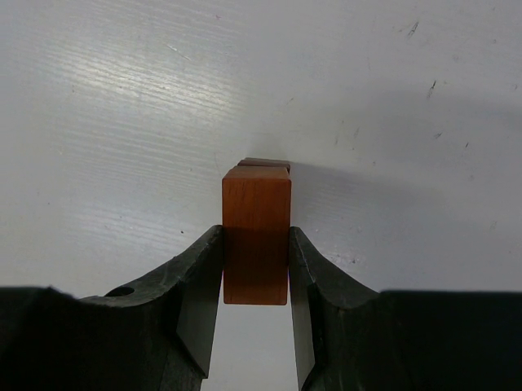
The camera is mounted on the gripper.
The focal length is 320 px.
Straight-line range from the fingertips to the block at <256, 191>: 0.9 inches.
